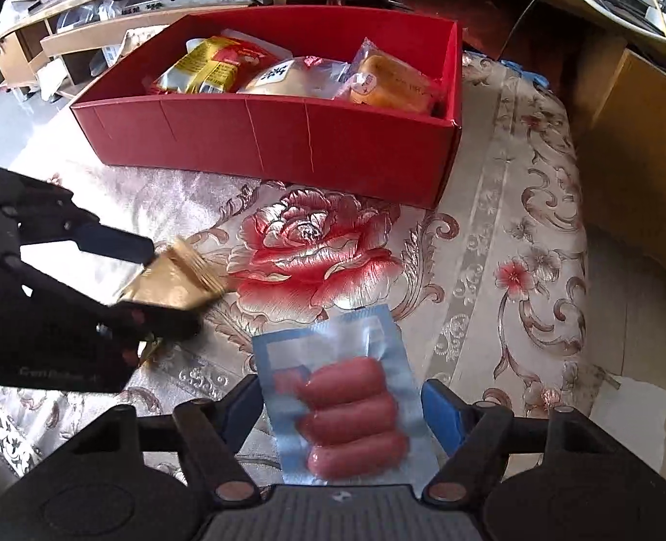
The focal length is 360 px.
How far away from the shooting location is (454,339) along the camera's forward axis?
178 millimetres

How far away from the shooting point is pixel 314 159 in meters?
0.21

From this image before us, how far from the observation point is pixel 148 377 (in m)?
0.17

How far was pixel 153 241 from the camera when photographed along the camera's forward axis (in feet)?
0.71

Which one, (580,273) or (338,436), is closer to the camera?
(338,436)

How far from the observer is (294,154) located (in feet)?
0.69

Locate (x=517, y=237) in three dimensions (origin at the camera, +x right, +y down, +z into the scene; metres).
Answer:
(0.116, -0.023, 0.208)

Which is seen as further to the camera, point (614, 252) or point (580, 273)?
point (614, 252)

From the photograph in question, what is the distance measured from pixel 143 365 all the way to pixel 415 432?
14.6 cm

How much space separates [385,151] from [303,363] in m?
0.12

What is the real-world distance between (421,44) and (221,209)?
9.17 inches

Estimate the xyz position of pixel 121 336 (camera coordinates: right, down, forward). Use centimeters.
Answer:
(-8.4, 2.4, 12.3)

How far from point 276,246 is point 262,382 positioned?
0.10 m

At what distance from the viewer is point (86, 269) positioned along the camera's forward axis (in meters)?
0.21

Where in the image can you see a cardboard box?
[653, 167]

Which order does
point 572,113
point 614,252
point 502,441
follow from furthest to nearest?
point 614,252 > point 572,113 > point 502,441

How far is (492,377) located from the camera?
0.17 metres

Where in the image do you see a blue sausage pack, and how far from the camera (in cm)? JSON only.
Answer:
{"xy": [351, 409], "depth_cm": 13.1}

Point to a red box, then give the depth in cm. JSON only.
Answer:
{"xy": [288, 132], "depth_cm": 19.5}

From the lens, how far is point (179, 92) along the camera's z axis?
0.23 m
